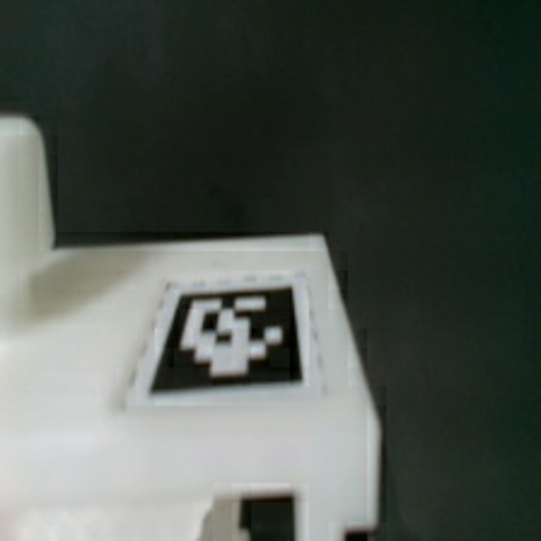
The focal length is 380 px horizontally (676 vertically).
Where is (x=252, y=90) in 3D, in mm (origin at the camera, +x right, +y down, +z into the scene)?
(-7, -32, 123)

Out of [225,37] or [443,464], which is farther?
[443,464]

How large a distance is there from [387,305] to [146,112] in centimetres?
9.1

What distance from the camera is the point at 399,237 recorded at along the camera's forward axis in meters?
0.13

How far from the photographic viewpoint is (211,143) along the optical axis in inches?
4.97

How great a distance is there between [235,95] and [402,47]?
54mm

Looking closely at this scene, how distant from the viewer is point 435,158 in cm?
12.9

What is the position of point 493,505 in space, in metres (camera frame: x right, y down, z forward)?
(0.089, 0.055, 0.156)

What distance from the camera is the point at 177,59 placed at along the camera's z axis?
0.397 ft

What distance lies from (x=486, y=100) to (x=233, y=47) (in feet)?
0.27

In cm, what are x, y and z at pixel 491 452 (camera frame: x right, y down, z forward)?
(8.6, 4.1, 15.1)

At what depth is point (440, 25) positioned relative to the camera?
0.397ft

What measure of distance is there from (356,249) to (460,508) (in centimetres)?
7.8

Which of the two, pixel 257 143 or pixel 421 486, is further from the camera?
pixel 421 486

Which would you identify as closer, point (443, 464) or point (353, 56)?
point (353, 56)

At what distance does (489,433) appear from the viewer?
14.9 centimetres

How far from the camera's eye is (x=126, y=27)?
11.9 cm

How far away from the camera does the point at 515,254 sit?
0.14 m

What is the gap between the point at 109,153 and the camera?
0.414ft

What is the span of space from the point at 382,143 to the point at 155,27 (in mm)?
76
